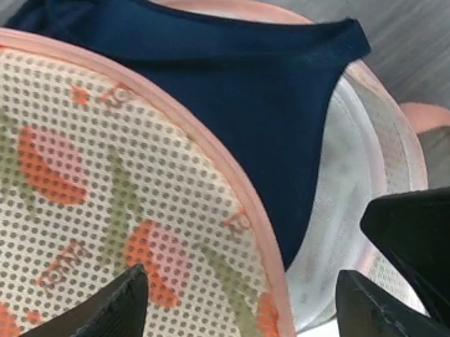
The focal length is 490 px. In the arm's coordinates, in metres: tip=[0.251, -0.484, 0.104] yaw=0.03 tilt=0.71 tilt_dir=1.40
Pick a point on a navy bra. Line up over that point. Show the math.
Navy bra: at (257, 81)
Where the gripper would land: (241, 266)
Error right in the picture ≈ 0.010 m
Error up in the picture ≈ 0.061 m
Picture right, in the arm's axes = (cos(yaw), sin(yaw)) = (cos(0.03), sin(0.03)) = (1.000, 0.030)
Picture up, in the arm's axes = (-sin(yaw), cos(yaw)) = (-0.030, 1.000)
Move = error right · picture right + error up · picture up = 0.010 · (1.000, 0.030) + 0.061 · (-0.030, 1.000) = (0.008, 0.061) m
Target = tip + move = (0.251, -0.484) + (0.008, 0.061) = (0.259, -0.423) m
Distance to move = √(0.008² + 0.061²) = 0.062 m
Lined up already (within 0.02 m)? 0.062 ≥ 0.02, so no
